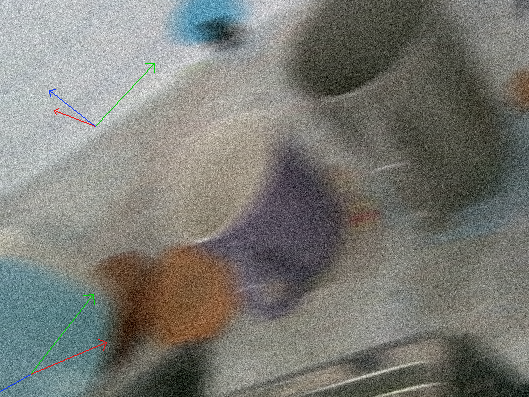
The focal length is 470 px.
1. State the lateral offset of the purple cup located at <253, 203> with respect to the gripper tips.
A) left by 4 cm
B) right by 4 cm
A
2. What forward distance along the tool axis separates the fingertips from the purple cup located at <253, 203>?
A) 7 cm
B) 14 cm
B
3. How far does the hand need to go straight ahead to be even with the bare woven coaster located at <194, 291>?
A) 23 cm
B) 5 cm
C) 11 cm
A
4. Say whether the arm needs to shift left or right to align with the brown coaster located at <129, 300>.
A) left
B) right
A
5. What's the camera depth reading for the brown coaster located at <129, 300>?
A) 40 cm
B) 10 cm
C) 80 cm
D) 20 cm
A
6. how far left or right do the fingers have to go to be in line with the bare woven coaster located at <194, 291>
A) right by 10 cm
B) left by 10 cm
B
